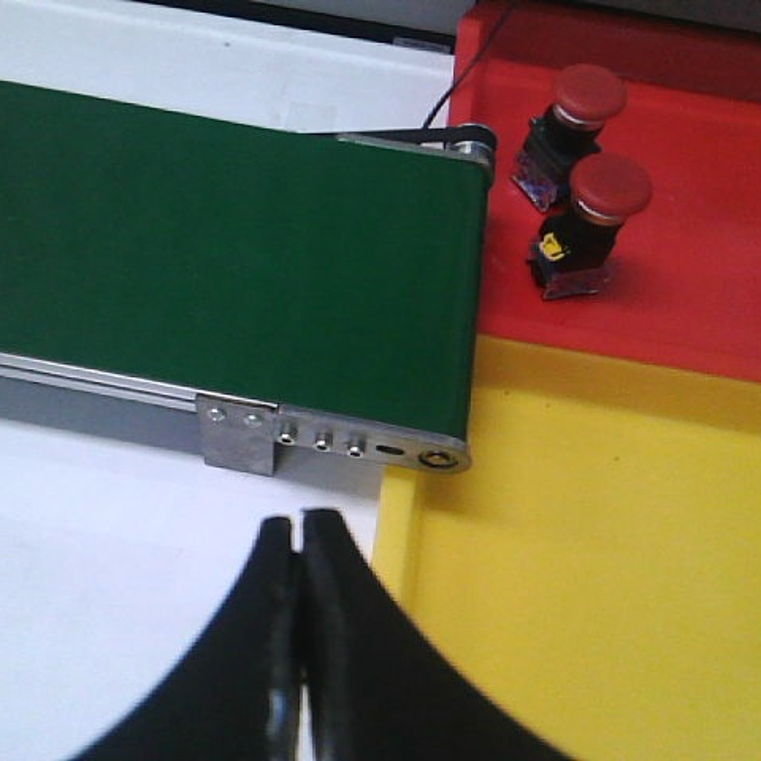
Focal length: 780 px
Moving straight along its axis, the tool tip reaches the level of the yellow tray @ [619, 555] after 21.0 centimeters.
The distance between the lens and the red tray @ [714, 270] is 44.6 centimeters.
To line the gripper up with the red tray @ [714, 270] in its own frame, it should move 23.2 centimeters to the right and 3.7 centimeters down.
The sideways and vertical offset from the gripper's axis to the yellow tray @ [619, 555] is 14.4 centimeters to the right and 13.9 centimeters down.
